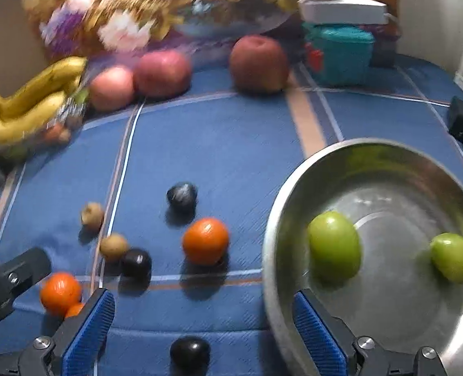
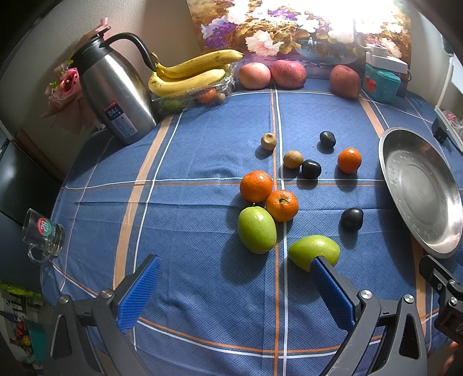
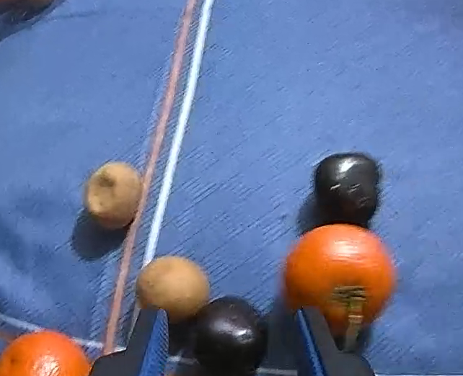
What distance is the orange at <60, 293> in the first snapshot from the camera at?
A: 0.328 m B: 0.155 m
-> B: 0.155 m
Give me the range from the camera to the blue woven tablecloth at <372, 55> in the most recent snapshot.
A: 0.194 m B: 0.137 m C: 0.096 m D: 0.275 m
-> A: 0.194 m
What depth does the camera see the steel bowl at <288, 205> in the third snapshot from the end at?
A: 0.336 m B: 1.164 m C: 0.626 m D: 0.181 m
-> D: 0.181 m
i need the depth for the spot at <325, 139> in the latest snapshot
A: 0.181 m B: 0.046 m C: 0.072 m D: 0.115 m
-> A: 0.181 m
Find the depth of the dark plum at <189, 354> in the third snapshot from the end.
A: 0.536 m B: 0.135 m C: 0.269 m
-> B: 0.135 m
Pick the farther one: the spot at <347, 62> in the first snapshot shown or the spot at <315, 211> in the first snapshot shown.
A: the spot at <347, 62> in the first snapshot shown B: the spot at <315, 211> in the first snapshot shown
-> A: the spot at <347, 62> in the first snapshot shown
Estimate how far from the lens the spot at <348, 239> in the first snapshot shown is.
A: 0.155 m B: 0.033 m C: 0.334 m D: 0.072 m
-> A: 0.155 m
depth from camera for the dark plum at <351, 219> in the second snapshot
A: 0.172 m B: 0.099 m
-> A: 0.172 m
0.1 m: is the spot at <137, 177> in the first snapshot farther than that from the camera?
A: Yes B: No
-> A: Yes
